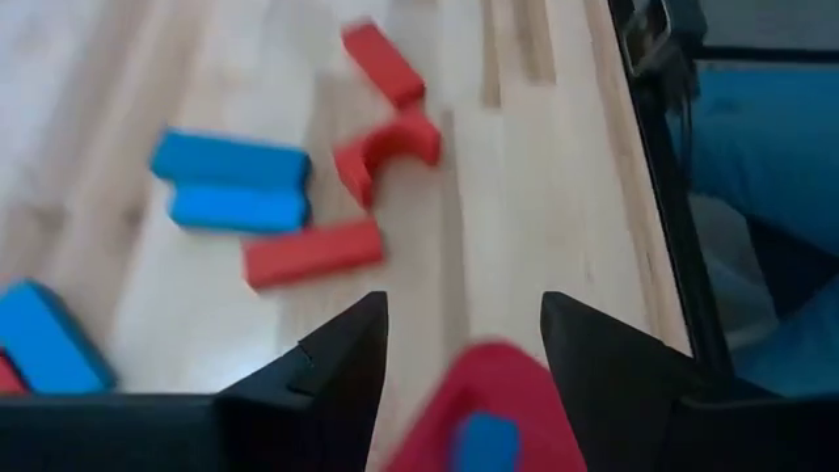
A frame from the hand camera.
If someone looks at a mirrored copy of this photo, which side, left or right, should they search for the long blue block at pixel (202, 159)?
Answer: right
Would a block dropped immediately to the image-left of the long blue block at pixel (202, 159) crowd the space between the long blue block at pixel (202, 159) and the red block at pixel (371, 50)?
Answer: no
